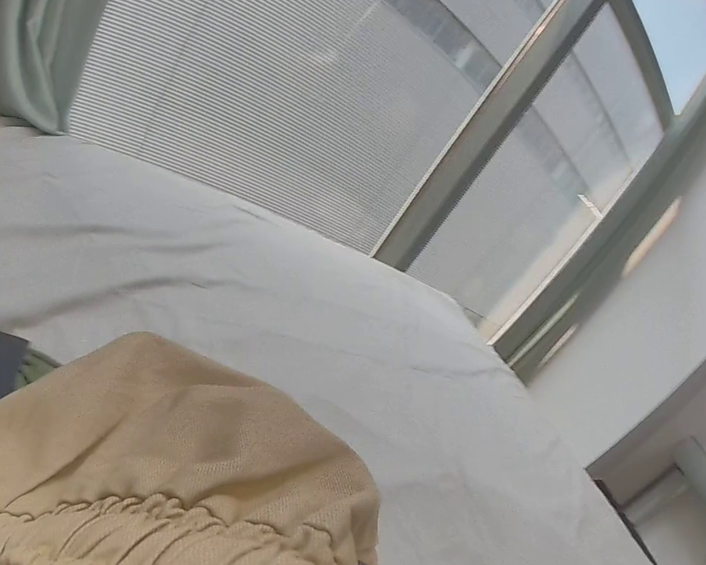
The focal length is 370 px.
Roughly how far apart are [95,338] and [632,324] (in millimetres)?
2297

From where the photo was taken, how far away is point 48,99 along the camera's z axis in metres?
0.739

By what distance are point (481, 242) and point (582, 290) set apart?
2.437ft

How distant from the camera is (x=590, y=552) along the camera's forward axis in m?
0.587

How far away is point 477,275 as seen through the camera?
6.117 feet

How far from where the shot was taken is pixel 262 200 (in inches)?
51.98

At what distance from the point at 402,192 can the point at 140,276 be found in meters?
1.237

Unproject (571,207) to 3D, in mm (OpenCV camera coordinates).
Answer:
(1152, -435, 1855)

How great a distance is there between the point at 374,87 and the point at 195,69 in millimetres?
592

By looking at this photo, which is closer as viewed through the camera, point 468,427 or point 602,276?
point 468,427

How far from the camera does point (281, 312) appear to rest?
2.199 ft

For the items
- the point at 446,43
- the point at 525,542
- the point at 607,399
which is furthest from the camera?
the point at 607,399

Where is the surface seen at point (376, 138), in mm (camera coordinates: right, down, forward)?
(89, -541, 1392)

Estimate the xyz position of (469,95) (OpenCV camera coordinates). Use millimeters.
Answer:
(465, -760, 1437)

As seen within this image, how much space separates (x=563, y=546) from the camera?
1.784 ft

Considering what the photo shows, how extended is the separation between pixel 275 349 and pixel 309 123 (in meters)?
0.960

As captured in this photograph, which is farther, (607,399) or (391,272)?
(607,399)

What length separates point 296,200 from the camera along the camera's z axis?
137.9 cm

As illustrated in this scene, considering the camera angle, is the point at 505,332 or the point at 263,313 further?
the point at 505,332

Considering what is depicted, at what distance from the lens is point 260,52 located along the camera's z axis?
107.6cm

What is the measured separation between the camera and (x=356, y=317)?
864 millimetres

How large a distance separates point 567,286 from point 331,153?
57.39 inches

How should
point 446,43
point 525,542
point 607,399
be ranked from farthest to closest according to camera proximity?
point 607,399, point 446,43, point 525,542
